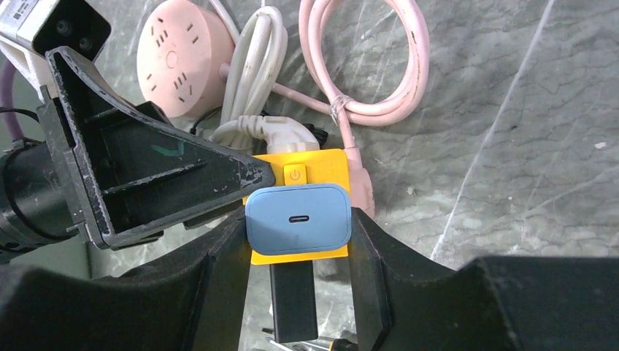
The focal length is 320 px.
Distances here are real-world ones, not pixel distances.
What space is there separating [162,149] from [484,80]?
183 mm

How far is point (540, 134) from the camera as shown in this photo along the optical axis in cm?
17.1

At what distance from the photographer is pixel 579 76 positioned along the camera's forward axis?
161 millimetres

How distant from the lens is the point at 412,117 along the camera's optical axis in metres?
0.204

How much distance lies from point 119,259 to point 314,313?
0.324 meters

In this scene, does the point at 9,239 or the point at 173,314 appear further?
the point at 9,239

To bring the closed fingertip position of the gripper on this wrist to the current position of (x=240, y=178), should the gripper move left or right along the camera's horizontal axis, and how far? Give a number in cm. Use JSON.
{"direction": "left", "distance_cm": 3.2}

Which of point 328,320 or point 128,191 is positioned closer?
point 128,191

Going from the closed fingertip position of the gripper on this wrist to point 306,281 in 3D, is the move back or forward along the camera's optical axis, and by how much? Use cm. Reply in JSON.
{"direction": "forward", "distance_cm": 3.7}

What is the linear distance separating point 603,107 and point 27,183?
0.301 meters

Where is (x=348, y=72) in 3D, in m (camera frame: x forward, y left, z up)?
(0.224, -0.024, 0.071)

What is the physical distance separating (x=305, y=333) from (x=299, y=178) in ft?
0.299

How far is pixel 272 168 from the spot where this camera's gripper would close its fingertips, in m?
0.032

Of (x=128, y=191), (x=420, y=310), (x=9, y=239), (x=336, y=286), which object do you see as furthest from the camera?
(x=336, y=286)

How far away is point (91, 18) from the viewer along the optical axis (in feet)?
0.642

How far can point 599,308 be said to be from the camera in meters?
0.031

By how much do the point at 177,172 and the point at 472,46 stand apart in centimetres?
18.0

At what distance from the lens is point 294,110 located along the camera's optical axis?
9.81 inches

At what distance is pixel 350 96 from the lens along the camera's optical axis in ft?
0.734

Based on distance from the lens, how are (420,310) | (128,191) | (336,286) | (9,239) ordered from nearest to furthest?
1. (420,310)
2. (128,191)
3. (9,239)
4. (336,286)

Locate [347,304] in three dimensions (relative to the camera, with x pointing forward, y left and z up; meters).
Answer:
(0.238, -0.024, -0.098)

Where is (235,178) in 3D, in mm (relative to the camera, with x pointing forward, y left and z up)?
(161, 41, -2)

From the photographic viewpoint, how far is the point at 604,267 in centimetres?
3.4

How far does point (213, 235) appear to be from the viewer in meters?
0.105

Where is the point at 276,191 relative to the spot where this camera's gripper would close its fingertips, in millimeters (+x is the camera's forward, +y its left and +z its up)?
(-21, 10, 11)

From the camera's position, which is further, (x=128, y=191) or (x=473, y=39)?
(x=473, y=39)

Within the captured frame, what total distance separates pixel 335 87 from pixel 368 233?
0.131 m
